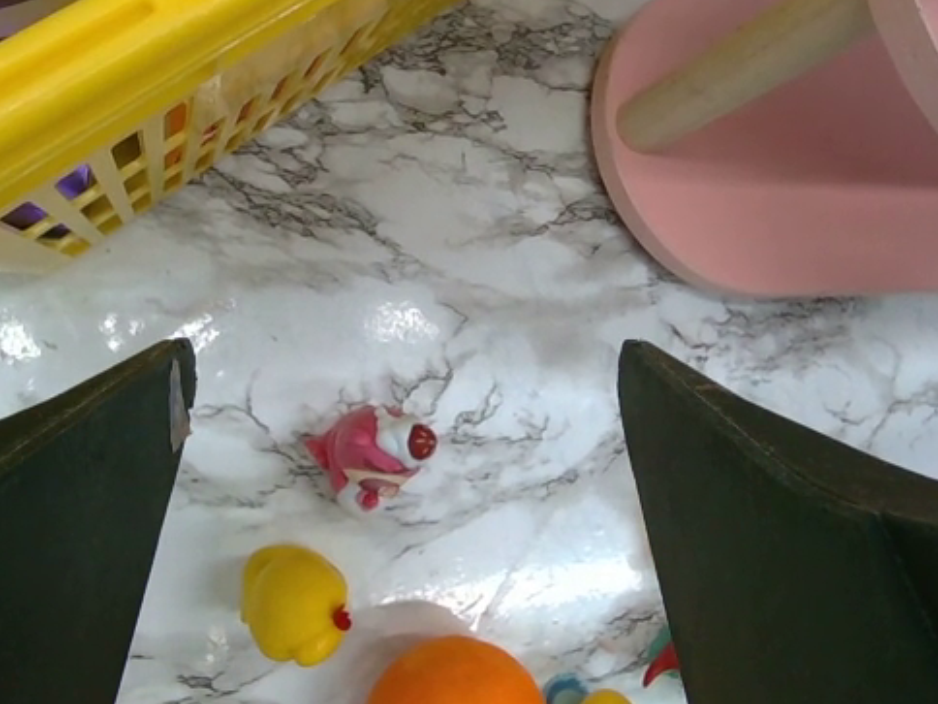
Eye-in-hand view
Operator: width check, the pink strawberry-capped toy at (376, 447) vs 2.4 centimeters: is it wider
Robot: yes
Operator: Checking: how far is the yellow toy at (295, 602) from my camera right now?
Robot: 27.6 centimeters
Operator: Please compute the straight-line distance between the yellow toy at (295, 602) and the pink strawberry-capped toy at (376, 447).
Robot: 6.3 centimeters
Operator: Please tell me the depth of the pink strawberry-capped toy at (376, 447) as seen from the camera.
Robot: 29.2 centimeters
